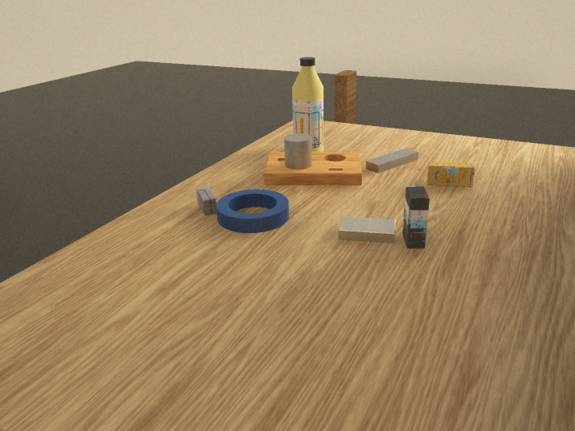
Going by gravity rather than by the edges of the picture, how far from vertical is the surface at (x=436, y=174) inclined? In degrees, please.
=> 0°.
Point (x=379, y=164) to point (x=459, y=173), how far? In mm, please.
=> 148 mm.
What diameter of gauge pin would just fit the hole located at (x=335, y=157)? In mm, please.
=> 42 mm.
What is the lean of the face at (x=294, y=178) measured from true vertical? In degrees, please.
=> 0°.
